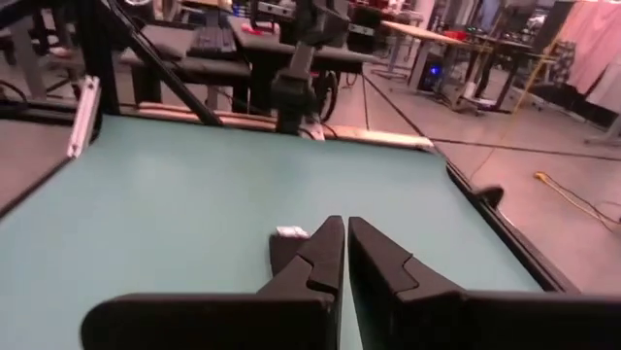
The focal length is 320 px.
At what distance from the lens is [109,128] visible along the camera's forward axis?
0.66 meters

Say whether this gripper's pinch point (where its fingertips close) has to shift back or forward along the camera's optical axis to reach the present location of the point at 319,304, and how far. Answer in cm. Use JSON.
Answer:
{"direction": "back", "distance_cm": 7.4}

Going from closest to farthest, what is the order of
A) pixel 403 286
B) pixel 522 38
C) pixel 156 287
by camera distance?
pixel 403 286
pixel 156 287
pixel 522 38

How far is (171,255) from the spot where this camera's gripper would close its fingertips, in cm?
35.4

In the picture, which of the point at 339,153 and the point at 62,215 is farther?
the point at 339,153

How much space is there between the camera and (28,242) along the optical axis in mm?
370

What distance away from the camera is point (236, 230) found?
0.46 meters

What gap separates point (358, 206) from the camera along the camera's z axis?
56.8 centimetres

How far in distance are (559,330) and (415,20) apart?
17.380 ft

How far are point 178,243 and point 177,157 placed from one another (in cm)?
23.9

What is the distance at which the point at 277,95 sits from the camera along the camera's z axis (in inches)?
25.68

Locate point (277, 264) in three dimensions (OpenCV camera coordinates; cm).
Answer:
(-4.8, 11.6, 41.4)

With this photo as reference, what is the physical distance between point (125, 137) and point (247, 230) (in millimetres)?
372

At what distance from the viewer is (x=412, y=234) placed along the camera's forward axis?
0.52 m

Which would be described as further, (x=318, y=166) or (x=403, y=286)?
(x=318, y=166)

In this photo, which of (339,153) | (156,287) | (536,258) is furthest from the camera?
(339,153)

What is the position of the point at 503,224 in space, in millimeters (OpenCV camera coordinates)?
(347, 87, 575)

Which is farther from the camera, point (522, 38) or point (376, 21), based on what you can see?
point (522, 38)

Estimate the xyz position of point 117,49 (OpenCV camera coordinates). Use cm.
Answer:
(-40.1, -26.0, 63.5)

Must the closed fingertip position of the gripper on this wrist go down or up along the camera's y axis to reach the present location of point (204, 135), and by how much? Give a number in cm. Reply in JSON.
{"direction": "up", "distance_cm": 11.1}

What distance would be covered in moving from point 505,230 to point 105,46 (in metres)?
0.83

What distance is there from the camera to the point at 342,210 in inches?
21.69

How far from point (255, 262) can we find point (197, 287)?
79mm

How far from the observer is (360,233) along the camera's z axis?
0.09 meters

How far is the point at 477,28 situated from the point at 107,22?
4.87 meters

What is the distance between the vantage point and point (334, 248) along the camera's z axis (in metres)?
0.08

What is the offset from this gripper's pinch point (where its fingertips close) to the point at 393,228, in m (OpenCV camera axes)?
(0.121, 0.068, 0.416)
